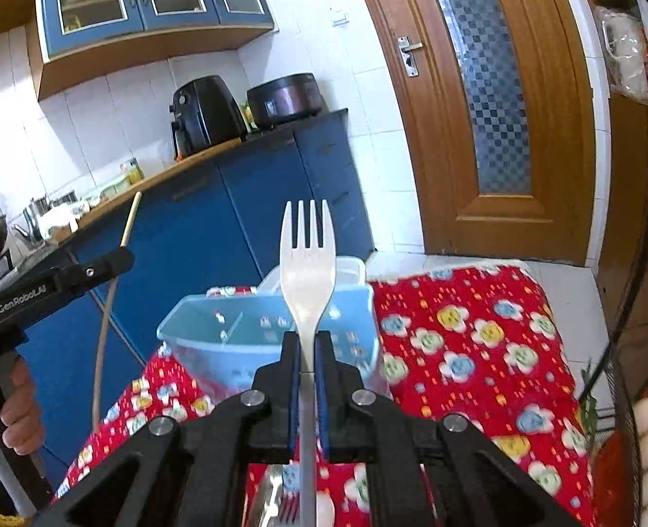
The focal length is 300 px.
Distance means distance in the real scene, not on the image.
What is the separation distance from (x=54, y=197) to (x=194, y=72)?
2.877ft

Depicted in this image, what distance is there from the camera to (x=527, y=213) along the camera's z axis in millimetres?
1085

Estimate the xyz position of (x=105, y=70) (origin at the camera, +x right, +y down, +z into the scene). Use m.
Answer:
(-0.846, -0.774, 0.757)

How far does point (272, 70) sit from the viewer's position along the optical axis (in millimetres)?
1319

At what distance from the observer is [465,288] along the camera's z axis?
0.370 metres

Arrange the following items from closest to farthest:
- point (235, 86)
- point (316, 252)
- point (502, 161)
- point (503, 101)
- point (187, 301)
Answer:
1. point (316, 252)
2. point (187, 301)
3. point (503, 101)
4. point (502, 161)
5. point (235, 86)

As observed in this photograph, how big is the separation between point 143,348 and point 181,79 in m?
1.197

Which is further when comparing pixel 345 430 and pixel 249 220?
pixel 249 220

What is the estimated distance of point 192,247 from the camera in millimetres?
740

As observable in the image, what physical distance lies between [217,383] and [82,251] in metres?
0.508

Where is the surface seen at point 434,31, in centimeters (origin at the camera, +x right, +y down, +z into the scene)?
(45.3, -90.9, 85.7)

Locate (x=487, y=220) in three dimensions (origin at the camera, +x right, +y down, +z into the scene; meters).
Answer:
(0.748, -0.195, 1.207)

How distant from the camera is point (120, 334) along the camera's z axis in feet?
1.903

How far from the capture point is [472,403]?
240mm

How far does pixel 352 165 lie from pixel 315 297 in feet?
4.514

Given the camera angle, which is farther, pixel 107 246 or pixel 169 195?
pixel 169 195

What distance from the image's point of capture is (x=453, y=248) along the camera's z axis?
4.537 ft

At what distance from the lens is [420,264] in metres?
1.449

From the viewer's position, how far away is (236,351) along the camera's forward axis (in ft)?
0.662

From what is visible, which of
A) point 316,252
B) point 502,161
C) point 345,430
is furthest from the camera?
point 502,161

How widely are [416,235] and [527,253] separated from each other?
0.594 metres

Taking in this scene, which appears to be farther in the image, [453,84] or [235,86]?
[235,86]

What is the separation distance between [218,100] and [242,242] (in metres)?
0.548
